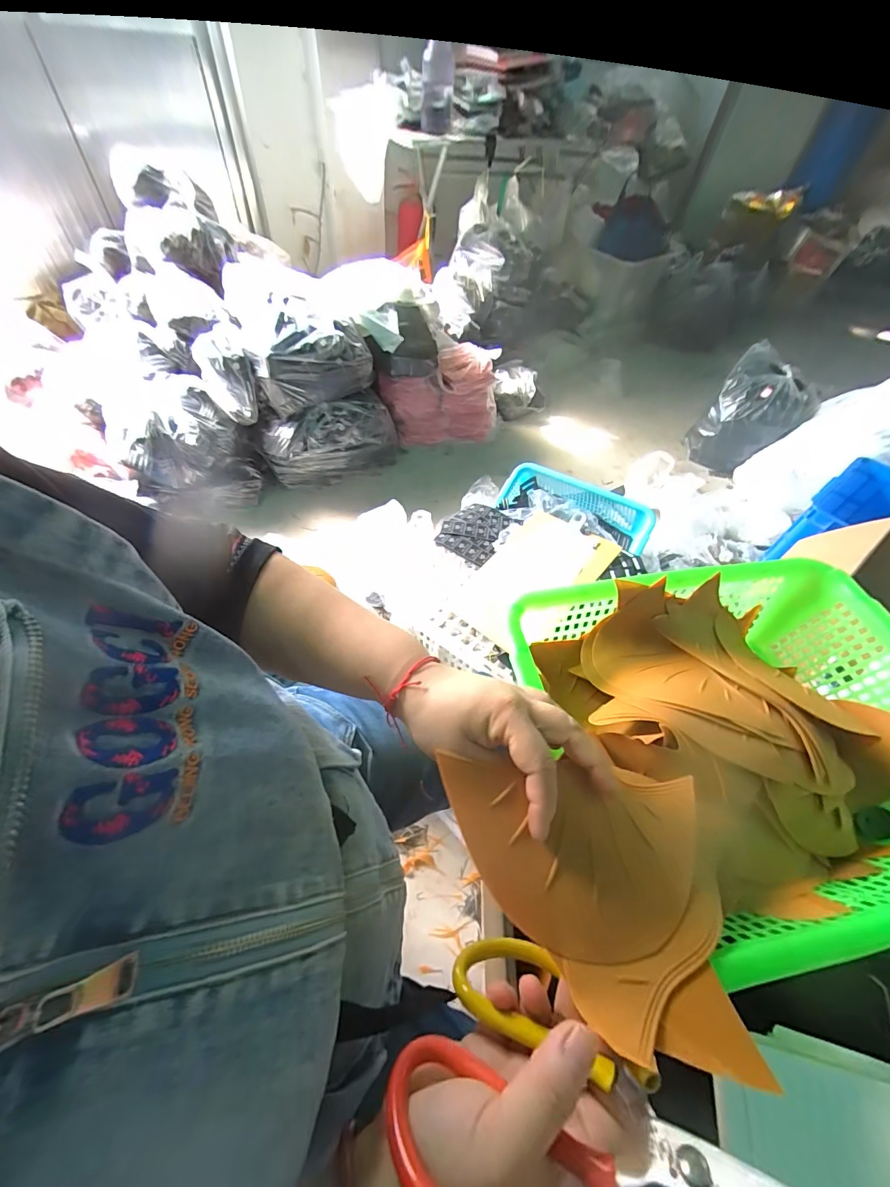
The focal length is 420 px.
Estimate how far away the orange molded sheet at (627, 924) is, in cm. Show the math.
Opposite edges: (438, 756), (777, 1093)
Real size ≈ 27.8 cm
Size in pixels = √((777 − 438)² + (1093 − 756)²) = 478 px
Depth = focal length × real size / size in pixels = 420 × 27.8 / 478 = 24.4 cm
